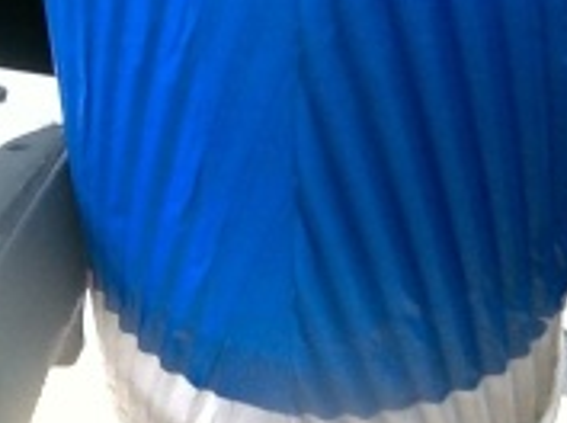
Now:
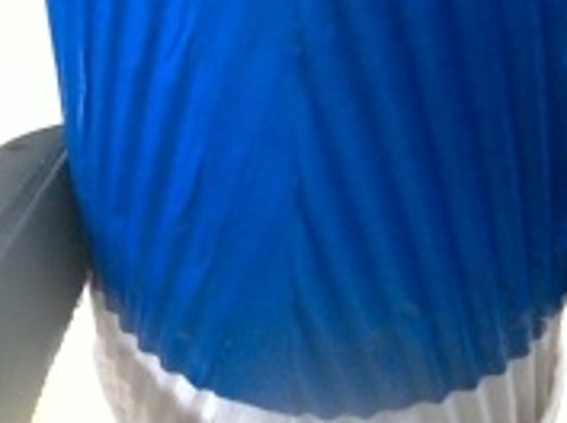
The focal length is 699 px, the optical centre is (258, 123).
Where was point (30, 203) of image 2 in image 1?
on the gripper
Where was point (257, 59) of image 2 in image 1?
moved
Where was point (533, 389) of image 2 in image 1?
on the gripper
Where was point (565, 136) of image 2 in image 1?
on the gripper
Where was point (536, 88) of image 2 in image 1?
on the gripper
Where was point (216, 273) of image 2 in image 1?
moved
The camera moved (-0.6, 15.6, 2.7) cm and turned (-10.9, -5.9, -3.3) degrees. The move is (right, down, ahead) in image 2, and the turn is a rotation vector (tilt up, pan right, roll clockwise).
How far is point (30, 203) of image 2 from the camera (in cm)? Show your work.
Match in image 1: it moves with the camera, so can't triangulate
Depth: about 7.4 cm
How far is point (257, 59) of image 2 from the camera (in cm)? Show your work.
Match in image 1: it moved, so can't triangulate
Depth: about 5.5 cm
